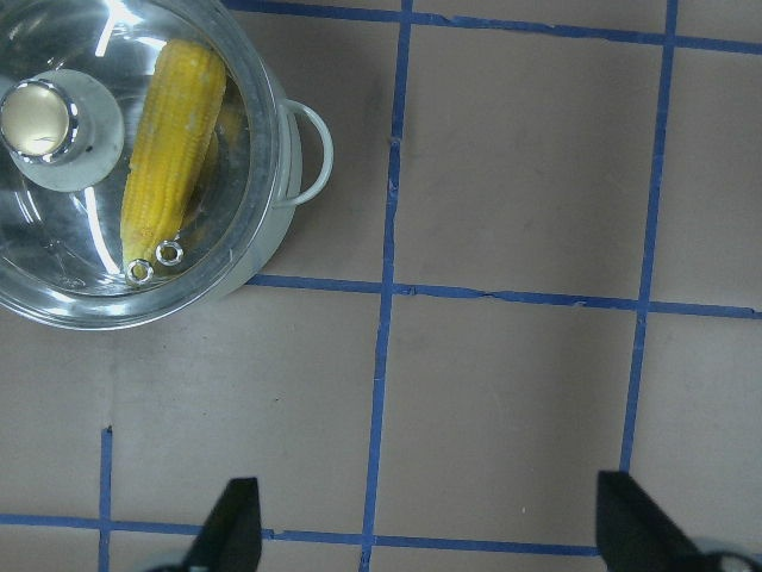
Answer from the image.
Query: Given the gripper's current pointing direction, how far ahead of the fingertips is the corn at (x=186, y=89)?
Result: 0.249 m.
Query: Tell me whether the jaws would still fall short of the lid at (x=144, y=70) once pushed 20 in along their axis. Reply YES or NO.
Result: NO.
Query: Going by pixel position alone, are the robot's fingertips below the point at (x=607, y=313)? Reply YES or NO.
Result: YES.
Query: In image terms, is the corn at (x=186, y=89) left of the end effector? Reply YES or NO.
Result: YES.
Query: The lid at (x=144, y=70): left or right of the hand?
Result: Left.
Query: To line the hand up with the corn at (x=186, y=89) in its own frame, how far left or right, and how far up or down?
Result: 0.154 m to the left; 0.176 m up.
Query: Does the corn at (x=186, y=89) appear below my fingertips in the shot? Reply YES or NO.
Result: NO.
